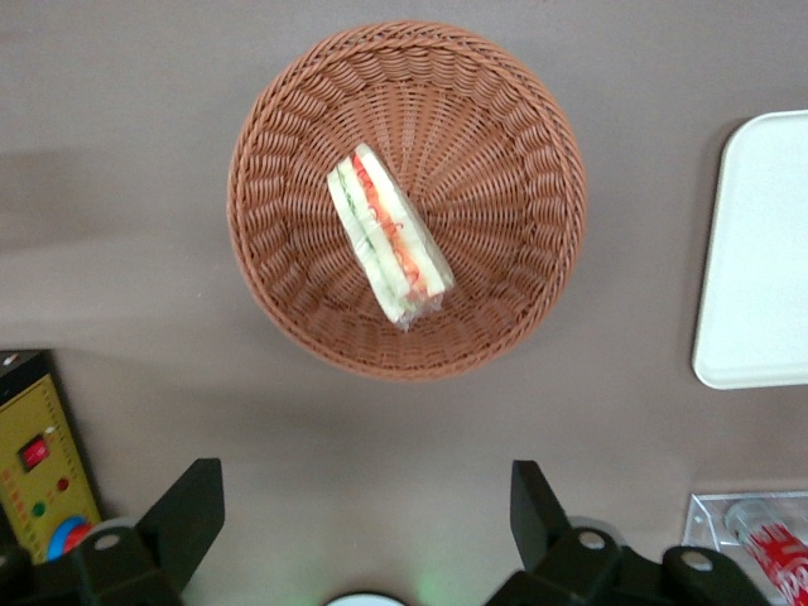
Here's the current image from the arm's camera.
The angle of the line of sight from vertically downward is 21 deg.
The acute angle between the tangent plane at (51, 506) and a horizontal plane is 89 deg.
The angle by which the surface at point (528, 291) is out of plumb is 30 deg.
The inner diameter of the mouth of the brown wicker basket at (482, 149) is 27 centimeters.
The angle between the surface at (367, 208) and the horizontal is 48 deg.
